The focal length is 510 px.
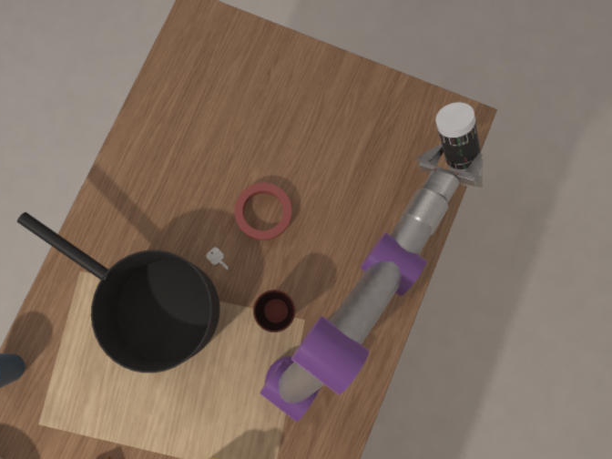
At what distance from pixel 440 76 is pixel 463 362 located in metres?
1.045

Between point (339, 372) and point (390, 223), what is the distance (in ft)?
1.389

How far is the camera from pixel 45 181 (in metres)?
1.843

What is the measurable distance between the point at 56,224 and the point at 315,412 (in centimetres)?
134.4

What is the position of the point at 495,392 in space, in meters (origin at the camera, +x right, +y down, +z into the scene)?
(0.644, 0.553, 1.771)

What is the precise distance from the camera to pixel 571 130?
192.4cm

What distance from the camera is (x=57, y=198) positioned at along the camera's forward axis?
1.834m

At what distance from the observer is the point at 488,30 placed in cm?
197.9

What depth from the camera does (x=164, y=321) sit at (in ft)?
3.044

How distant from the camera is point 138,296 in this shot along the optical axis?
93.4 centimetres

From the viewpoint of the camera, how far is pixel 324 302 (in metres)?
0.946

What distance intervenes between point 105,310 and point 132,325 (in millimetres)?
72

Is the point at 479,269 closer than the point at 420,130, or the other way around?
the point at 420,130

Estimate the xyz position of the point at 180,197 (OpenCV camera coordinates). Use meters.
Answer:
(-0.241, -0.062, 0.969)

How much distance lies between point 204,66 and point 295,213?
0.352m

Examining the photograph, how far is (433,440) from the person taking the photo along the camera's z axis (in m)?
1.740

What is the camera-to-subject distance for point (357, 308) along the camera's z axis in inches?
26.29

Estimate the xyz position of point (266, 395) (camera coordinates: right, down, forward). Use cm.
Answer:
(-6.2, 25.9, 79.3)

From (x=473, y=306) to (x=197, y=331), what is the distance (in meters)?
1.185
